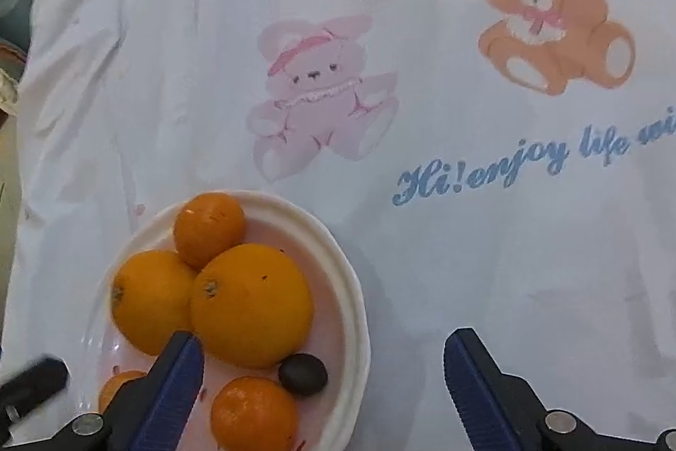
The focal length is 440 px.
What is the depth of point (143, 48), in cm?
40.4
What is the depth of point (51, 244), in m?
0.312
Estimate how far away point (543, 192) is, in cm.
19.6
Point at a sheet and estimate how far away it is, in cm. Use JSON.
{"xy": [602, 129], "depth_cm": 19.6}
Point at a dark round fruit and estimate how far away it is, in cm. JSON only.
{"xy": [303, 375], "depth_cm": 20.1}
